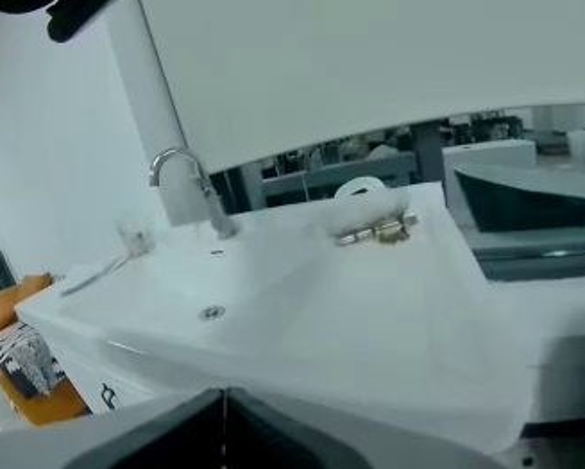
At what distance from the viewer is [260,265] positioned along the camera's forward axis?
1.746 feet

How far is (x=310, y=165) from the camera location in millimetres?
1394

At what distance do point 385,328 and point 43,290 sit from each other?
91.0cm

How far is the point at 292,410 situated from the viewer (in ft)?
0.60

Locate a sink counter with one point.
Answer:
(333, 310)

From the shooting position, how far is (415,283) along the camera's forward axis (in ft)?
1.05

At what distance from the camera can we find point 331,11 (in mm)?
609

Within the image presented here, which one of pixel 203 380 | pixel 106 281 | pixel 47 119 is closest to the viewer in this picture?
pixel 203 380

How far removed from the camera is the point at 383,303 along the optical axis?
30.4 centimetres

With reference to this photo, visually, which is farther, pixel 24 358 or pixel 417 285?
pixel 24 358

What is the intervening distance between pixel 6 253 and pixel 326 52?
3.27m

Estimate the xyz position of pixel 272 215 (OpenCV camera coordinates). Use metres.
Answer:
(-0.048, -0.048, 0.679)

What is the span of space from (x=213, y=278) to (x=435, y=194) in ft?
1.59

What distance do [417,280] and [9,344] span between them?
2.05 meters

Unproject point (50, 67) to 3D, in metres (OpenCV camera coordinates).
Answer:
(-0.953, -0.740, 0.736)

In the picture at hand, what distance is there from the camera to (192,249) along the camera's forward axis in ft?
2.29

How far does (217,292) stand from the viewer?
496 millimetres

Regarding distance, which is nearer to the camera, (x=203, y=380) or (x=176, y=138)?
(x=203, y=380)
